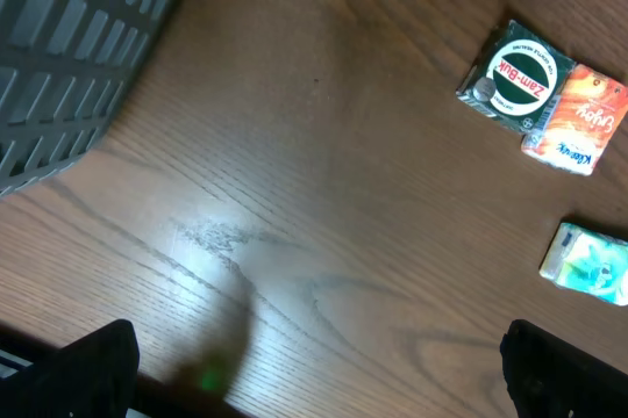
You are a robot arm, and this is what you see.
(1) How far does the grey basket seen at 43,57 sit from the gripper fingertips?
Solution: about 0.174 metres
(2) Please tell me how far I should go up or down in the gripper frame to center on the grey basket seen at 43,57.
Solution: up 0.060 metres
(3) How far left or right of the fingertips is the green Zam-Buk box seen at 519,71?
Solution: right 0.155 metres
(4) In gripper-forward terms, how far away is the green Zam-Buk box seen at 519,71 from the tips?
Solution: about 0.234 metres
